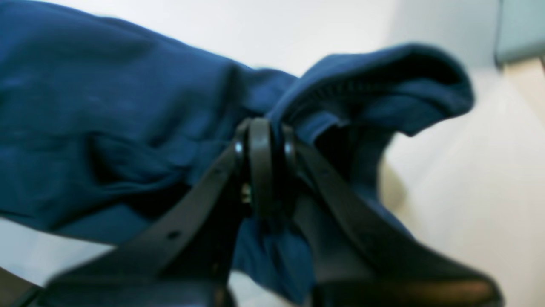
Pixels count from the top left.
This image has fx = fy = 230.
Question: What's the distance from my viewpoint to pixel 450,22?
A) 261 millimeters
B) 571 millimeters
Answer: A)

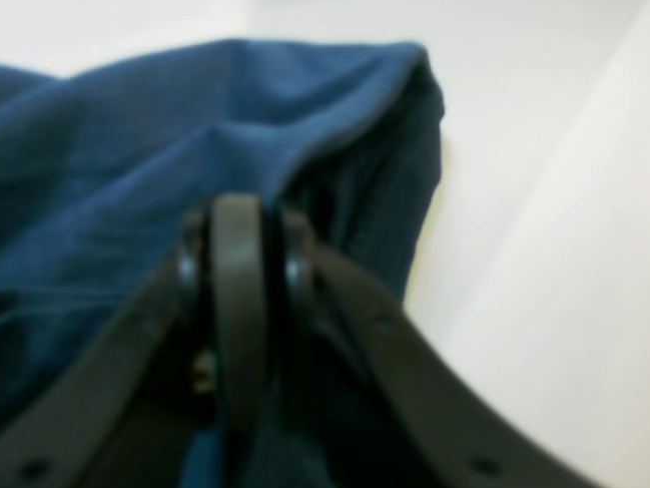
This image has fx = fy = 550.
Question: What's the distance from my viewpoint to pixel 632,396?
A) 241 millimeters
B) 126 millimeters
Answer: A)

